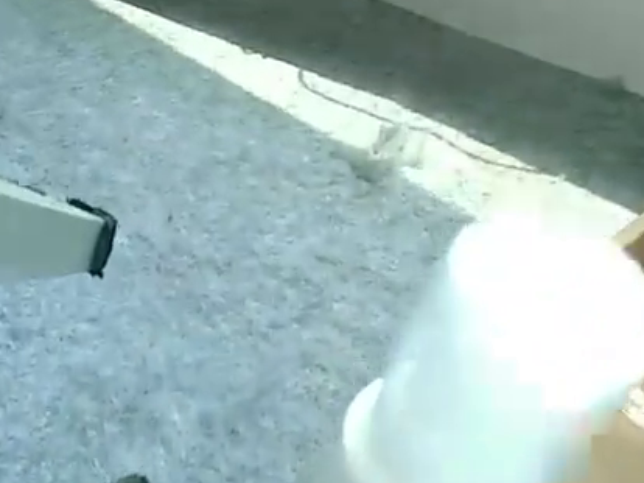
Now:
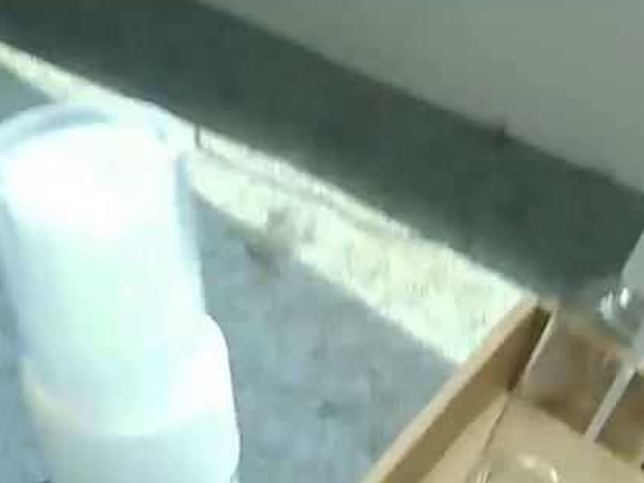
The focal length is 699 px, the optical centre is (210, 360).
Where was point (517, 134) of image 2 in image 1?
[635, 91]
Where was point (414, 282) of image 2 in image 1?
[529, 205]
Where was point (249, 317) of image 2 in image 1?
[353, 223]
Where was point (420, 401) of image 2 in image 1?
hidden
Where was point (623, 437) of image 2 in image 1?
out of view
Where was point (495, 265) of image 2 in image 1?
[615, 196]
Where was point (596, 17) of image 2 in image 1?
out of view
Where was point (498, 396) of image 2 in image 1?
hidden
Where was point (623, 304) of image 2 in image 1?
out of view
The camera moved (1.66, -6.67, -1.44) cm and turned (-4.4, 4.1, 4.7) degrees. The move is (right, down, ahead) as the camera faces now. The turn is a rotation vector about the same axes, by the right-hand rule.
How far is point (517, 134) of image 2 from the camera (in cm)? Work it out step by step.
Same point in image 1: (635, 91)
Lens distortion: small
Corrected for the turn = (635, 91) rotated by (4.4, -4.1, -4.7) degrees = (557, 7)
Shift in y = 7 - 134 = -127 px
Pixels from centre = 7 - 360 = -353 px
Depth = (focal length * move down - pixels from centre * move ahead) / shift = (699 * (-6.67) - (-353) * (-1.44)) / (-127) = (-4662.33 - 508.32) / (-127) = -5170.65 / (-127) = 40.7 cm
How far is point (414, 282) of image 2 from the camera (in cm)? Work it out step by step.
Same point in image 1: (529, 205)
Lens distortion: small
Corrected for the turn = (529, 205) rotated by (4.4, -4.1, -4.7) degrees = (461, 129)
Shift in y = 129 - 282 = -153 px
Pixels from centre = 129 - 360 = -231 px
Depth = (focal length * move down - pixels from centre * move ahead) / shift = (699 * (-6.67) - (-231) * (-1.44)) / (-153) = (-4662.33 - 332.64) / (-153) = -4994.97 / (-153) = 32.6 cm
